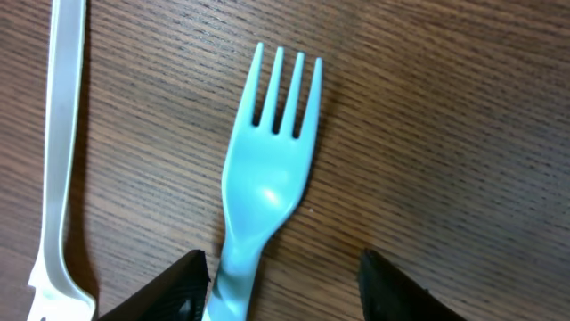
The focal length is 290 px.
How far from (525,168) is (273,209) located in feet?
0.245

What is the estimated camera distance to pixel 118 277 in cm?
11.5

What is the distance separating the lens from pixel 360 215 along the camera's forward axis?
0.094 m

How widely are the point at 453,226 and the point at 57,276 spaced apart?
0.145 metres

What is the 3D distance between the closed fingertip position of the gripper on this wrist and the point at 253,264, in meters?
0.011

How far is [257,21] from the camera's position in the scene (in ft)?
0.269

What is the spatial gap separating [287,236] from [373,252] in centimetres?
2.9

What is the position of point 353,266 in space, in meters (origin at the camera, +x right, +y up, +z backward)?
(0.023, -0.036, -0.099)

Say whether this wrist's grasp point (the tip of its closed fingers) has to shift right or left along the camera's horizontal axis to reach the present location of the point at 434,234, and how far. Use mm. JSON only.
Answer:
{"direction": "right", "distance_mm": 49}

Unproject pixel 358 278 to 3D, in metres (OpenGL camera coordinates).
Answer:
(0.025, -0.040, -0.099)

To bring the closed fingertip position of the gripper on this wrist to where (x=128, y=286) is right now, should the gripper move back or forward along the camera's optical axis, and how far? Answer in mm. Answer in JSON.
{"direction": "forward", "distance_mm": 20}

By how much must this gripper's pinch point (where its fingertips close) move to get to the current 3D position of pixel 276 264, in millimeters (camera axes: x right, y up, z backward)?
(-2, -3, -8)

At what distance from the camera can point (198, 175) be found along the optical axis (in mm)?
98

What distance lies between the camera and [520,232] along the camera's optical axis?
88mm

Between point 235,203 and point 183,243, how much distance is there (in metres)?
0.031

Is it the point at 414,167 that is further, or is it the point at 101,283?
the point at 101,283

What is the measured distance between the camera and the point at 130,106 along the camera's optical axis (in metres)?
0.094

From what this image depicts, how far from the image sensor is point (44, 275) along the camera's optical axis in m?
0.110

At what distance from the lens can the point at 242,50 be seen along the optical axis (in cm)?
8.5

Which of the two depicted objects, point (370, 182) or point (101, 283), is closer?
point (370, 182)

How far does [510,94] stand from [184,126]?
9.6 centimetres

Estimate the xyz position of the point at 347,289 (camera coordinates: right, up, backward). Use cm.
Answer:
(2.2, -4.5, -10.2)

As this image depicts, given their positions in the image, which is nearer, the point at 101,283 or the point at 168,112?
the point at 168,112

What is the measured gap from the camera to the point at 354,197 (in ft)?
0.302

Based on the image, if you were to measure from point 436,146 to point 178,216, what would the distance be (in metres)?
0.088
